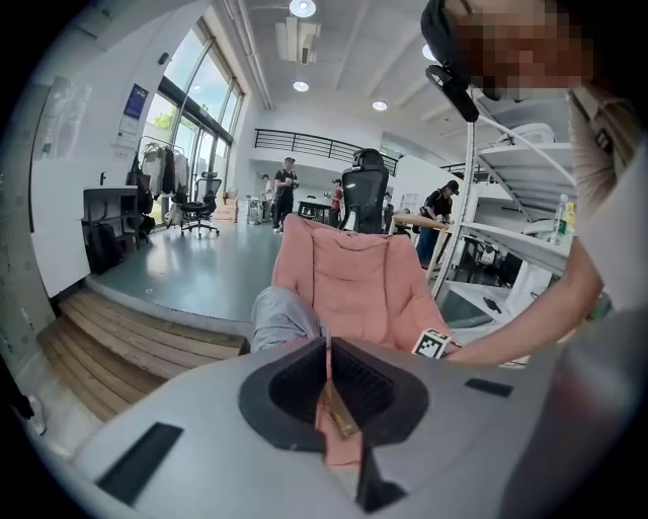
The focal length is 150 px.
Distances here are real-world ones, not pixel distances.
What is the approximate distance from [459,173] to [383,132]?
3.70 metres

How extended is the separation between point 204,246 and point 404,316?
2.43 m

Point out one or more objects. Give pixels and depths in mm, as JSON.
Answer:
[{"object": "chair", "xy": [354, 285], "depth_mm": 654}]

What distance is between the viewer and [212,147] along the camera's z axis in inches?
122.44

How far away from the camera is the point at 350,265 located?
2.177 ft

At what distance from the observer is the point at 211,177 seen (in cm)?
237.0

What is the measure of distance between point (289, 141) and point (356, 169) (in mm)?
6088

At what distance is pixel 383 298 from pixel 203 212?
3.04 meters

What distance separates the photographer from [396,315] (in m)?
0.61

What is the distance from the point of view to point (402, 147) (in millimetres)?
5697

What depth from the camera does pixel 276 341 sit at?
1.069 ft

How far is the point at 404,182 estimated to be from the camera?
535.7 centimetres

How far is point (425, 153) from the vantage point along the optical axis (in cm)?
575.8

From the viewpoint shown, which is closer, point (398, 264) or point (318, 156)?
point (398, 264)

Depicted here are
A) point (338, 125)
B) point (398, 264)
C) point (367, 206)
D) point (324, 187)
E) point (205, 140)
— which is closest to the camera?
point (398, 264)

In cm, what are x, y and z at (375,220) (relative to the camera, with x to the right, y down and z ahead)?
(39.5, -32.8, 118.7)

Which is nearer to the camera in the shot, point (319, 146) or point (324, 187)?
point (319, 146)

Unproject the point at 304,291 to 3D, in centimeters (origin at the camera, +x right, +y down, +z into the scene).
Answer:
(-7.8, 10.8, 52.7)
